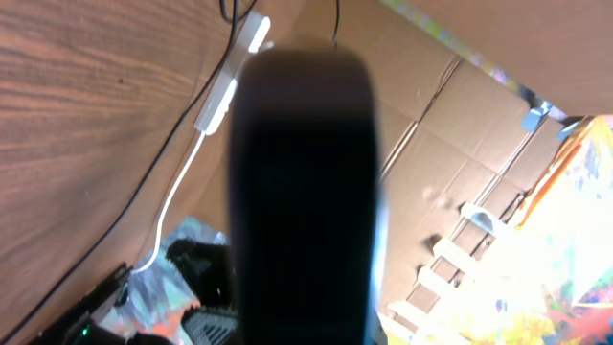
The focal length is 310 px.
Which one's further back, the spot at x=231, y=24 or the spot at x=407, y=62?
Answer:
the spot at x=407, y=62
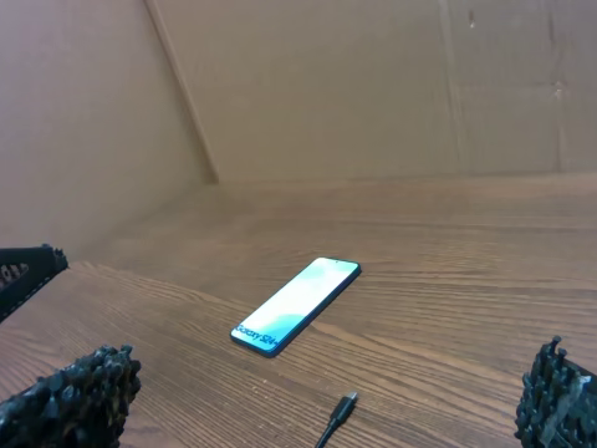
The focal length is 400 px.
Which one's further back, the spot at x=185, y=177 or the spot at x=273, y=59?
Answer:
the spot at x=185, y=177
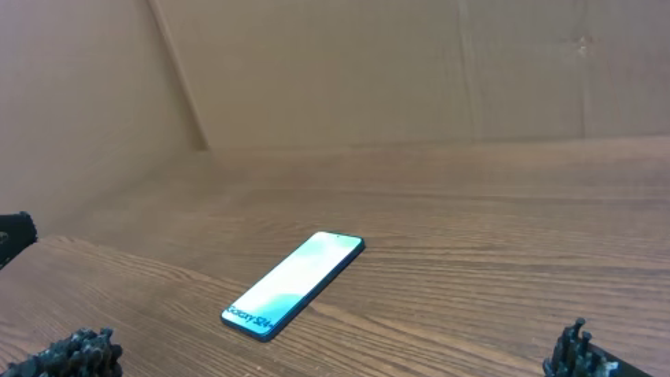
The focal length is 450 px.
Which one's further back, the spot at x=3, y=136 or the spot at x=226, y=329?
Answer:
the spot at x=3, y=136
